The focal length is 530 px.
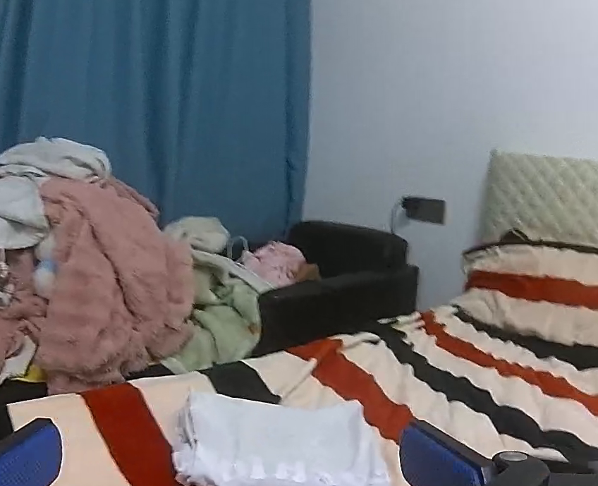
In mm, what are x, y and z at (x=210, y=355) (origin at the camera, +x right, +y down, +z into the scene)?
(-251, 321, 1464)

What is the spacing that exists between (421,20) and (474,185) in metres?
0.651

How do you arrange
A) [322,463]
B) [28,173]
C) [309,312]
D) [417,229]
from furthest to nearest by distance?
[417,229] → [309,312] → [28,173] → [322,463]

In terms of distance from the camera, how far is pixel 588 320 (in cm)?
112.2

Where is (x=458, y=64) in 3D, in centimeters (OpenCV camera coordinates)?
(56.8, -63.1, 172.5)

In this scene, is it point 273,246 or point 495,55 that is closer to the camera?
point 495,55

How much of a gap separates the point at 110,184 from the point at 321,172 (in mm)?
1059

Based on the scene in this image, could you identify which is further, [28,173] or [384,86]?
[384,86]

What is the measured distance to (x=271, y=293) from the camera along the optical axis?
1515 mm

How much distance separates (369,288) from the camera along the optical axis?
171.8 centimetres

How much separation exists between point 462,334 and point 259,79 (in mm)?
1444

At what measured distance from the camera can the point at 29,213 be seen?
1.215 m

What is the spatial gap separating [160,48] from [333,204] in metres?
0.966

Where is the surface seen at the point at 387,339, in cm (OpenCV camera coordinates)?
(18.8, 19.9, 108.4)

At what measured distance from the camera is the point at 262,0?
212.8 cm

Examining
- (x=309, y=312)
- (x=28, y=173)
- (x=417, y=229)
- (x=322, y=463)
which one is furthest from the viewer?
(x=417, y=229)

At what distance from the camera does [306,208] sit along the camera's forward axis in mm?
2397

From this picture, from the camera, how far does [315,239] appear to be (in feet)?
7.115

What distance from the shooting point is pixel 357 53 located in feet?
6.822

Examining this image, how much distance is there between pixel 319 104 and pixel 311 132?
0.132 metres

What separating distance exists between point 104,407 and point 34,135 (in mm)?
1211

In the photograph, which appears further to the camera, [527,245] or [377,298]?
[377,298]

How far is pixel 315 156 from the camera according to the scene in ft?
7.623
